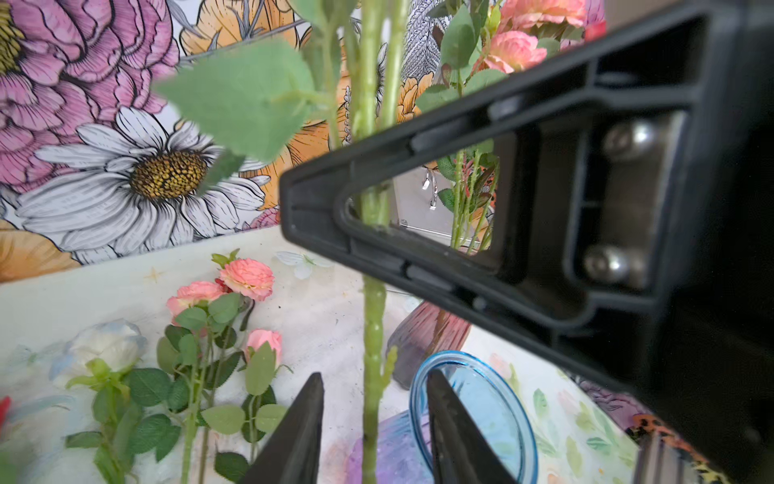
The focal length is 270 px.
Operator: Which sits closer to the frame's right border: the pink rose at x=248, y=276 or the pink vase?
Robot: The pink vase
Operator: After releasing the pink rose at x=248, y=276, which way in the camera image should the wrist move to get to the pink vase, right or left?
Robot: Right
